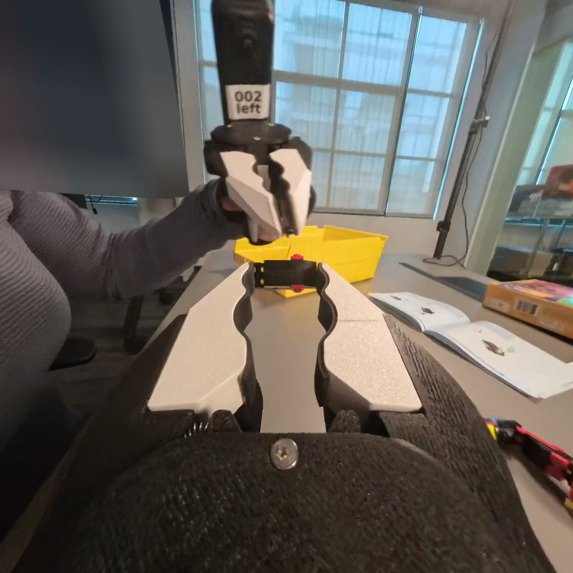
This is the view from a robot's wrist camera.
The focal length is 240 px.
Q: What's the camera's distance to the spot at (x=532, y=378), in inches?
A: The spot at (x=532, y=378) sits about 10.4 in away.
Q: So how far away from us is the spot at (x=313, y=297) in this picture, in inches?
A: The spot at (x=313, y=297) sits about 18.1 in away.
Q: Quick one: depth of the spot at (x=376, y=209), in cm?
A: I'd estimate 314.9 cm.
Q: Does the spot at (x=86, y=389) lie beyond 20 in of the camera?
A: Yep.
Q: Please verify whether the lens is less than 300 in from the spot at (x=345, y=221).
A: Yep.
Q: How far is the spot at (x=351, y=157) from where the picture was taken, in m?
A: I'd estimate 2.895 m.
